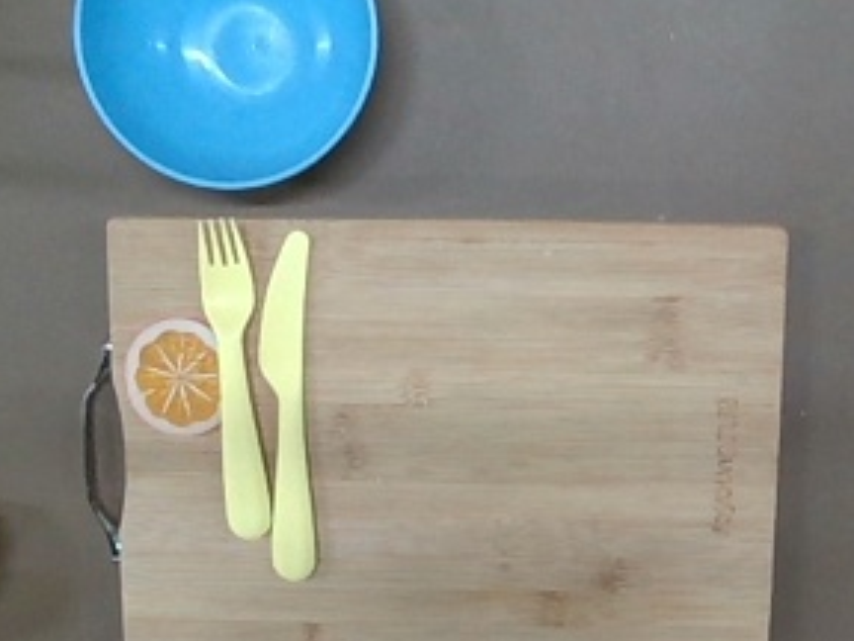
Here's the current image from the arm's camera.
Input: How much is the width of the orange at pixel (173,357)?
1) 10 millimetres 2) 100 millimetres 3) 46 millimetres 4) 21 millimetres
Output: 3
Input: Give me the depth of the wooden cutting board at pixel (544,396).
1) 1007 millimetres 2) 562 millimetres 3) 313 millimetres 4) 175 millimetres
Output: 2
Input: Estimate depth: the blue bowl at pixel (226,4).
1) 537 millimetres 2) 165 millimetres 3) 298 millimetres
Output: 1
